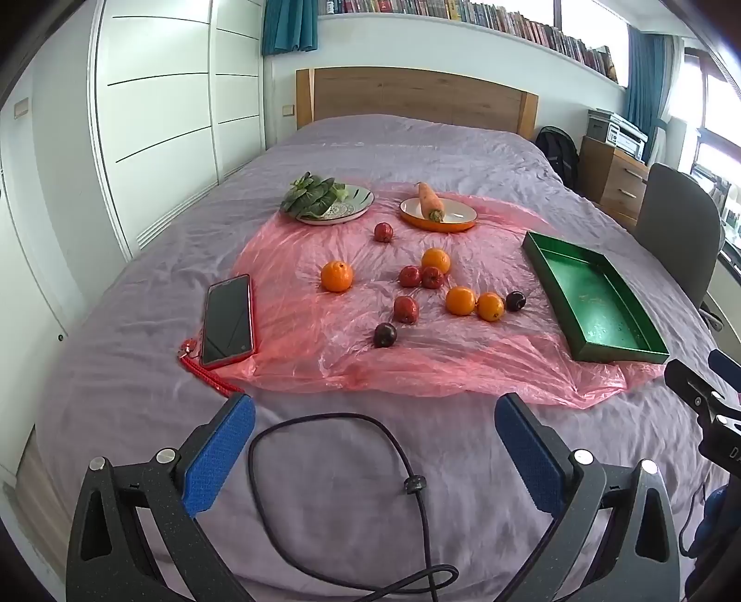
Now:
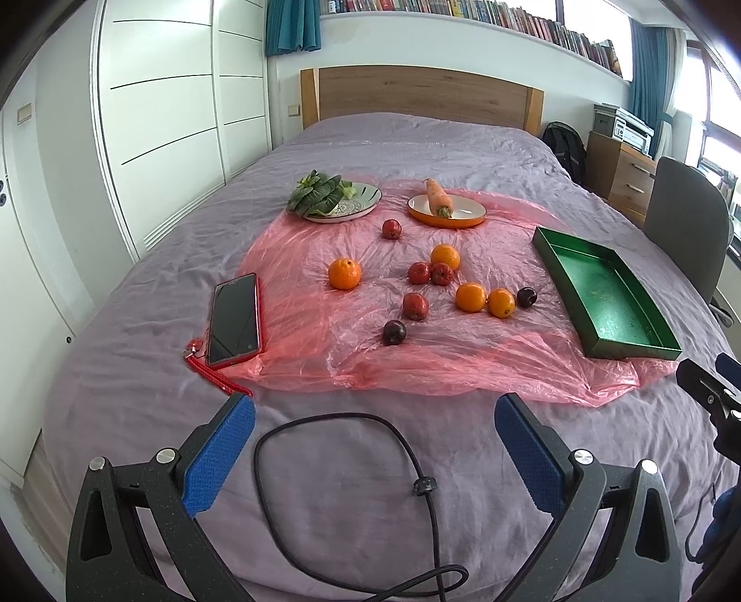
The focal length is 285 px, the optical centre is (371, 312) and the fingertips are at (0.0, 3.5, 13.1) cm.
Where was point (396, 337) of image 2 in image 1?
[386, 339]
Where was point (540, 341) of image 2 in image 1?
[528, 344]
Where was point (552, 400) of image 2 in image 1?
[539, 402]
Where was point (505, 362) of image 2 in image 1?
[493, 365]
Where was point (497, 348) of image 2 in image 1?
[485, 351]
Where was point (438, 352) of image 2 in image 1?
[428, 354]
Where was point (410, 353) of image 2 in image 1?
[400, 355]
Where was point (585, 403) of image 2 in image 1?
[572, 405]
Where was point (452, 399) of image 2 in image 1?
[441, 400]
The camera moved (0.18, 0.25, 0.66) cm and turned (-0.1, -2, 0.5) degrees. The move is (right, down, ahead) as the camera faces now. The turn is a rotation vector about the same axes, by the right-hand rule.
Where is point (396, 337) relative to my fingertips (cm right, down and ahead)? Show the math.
In image 1: (386, 339)
Lens distortion: small
With the camera's turn undone = (386, 339) rotated by (0.1, 2, -0.5) degrees = (396, 338)
Shift in y = 338 - 337 = 1 px, too small to triangulate
Depth by eye ≈ 30.8 cm
Right of the camera = (x - centre x) × depth / focal length = (396 - 371) × 30.8 / 285 = 2.7 cm
Down from the camera = (y - centre y) × depth / focal length = (337 - 312) × 30.8 / 285 = 2.7 cm
Offset = (right, down, depth) - fingertips = (2.7, 2.7, 30.8) - (0.0, 3.5, 13.1) = (2.7, -0.8, 17.7) cm
Between the fingers? no
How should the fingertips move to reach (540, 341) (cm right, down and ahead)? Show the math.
In image 1: (528, 344)
Lens distortion: too large to triangulate
Depth by eye ≈ 29.4 cm
Right of the camera ≈ 20.0 cm
Down from the camera ≈ 3.4 cm
Offset = (right, down, depth) - fingertips = (20.0, 3.4, 29.4) - (0.0, 3.5, 13.1) = (20.0, -0.1, 16.3) cm
Between the fingers? no
